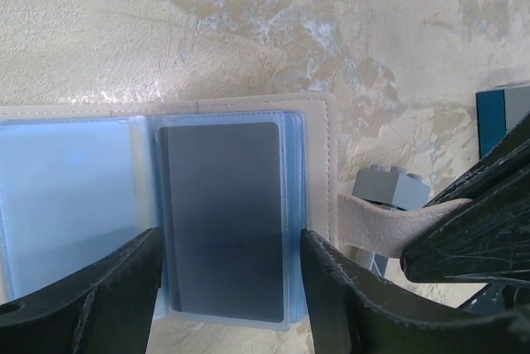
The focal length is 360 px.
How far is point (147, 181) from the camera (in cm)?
15.7
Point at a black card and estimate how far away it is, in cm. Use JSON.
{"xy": [220, 170], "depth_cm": 14.7}
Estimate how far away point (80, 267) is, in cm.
14.8
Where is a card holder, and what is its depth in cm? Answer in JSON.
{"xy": [78, 185], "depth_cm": 14.6}
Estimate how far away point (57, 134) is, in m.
0.14
